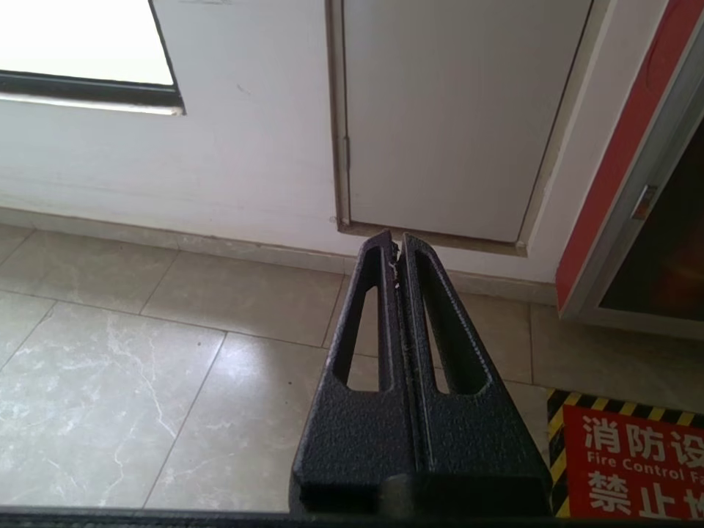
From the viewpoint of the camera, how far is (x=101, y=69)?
130.2 cm

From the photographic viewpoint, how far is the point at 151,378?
130.7 cm

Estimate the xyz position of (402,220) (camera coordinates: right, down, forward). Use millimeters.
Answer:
(148, -128, 1409)

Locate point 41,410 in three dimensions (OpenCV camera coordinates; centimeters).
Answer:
(-83.4, 39.3, 125.8)

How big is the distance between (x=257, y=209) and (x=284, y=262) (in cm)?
21.0

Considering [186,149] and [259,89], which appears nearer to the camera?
[259,89]

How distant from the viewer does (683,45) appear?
790mm

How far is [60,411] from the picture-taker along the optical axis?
4.114 feet

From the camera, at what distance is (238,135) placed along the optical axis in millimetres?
1278

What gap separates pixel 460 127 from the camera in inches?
45.93

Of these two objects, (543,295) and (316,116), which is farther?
(543,295)

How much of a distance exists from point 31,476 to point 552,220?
146.6 centimetres

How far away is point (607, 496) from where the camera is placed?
1.08 meters

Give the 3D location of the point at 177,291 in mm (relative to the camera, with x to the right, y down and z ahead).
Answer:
(-556, 88, 1508)

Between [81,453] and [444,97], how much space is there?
124.7 centimetres

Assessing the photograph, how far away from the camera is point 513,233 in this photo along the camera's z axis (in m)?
1.35

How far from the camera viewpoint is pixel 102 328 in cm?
141.7

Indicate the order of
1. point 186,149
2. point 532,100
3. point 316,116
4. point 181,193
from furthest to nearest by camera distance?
1. point 181,193
2. point 186,149
3. point 316,116
4. point 532,100

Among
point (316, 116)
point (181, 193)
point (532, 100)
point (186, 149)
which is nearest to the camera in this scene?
point (532, 100)

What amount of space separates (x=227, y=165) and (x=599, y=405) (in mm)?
1205

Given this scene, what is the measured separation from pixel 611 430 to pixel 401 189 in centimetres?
83.1

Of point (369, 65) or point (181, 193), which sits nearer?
point (369, 65)

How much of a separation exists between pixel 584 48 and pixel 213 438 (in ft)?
4.07
